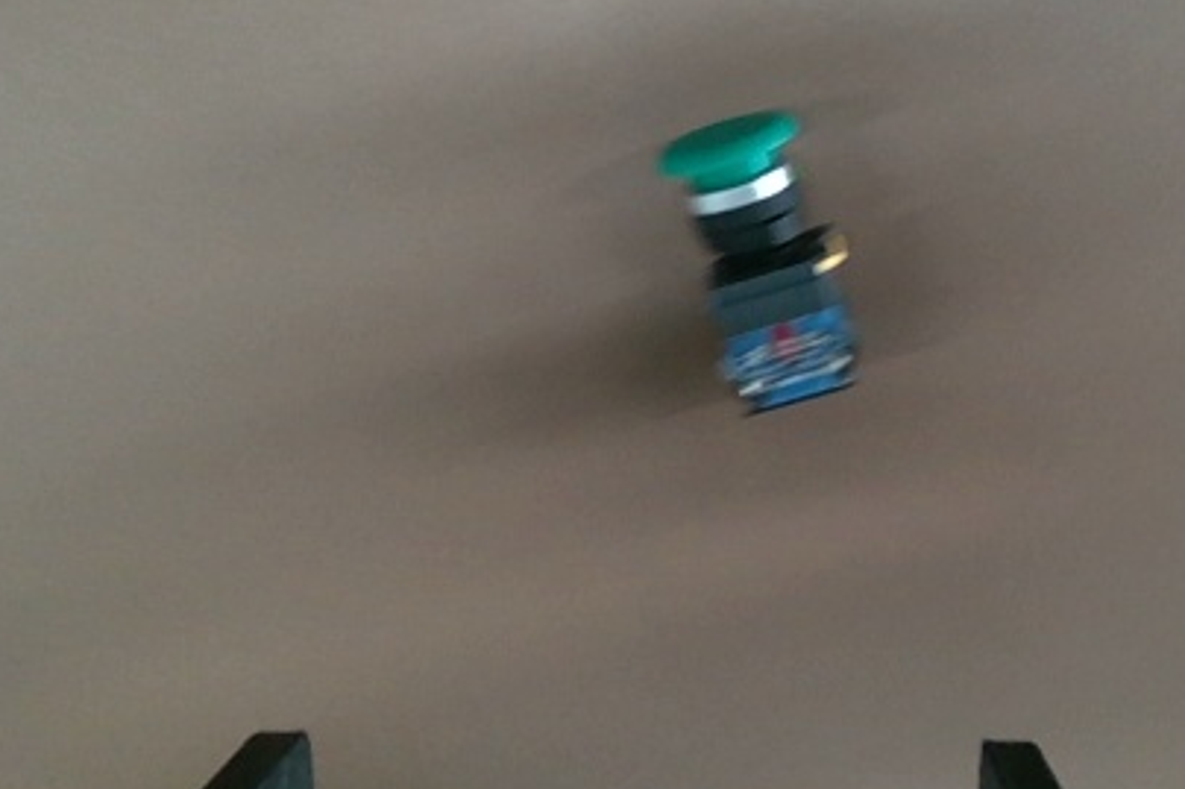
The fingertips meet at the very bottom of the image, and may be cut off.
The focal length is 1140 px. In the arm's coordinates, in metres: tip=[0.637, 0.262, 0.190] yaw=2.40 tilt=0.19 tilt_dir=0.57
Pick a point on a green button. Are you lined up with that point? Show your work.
Green button: pixel (767, 268)
Going straight down, the gripper lands at: (720, 363)
Gap right in the image: about 0.014 m
Gap up in the image: about 0.036 m
Image right, in the arm's axes = (cos(yaw), sin(yaw)) = (cos(2.40), sin(2.40)) = (-0.737, 0.675)
Image up, in the arm's axes = (-sin(yaw), cos(yaw)) = (-0.675, -0.737)
Move = gap right * image right + gap up * image up = 0.014 * (-0.737, 0.675) + 0.036 * (-0.675, -0.737) = (-0.035, -0.017) m
New position = tip + move = (0.637, 0.262) + (-0.035, -0.017) = (0.602, 0.245) m
Length of the move = sqrt((-0.035)^2 + (-0.017)^2) = 0.039 m
Lined up (within 0.02 m)? 0.039 >= 0.02, so no
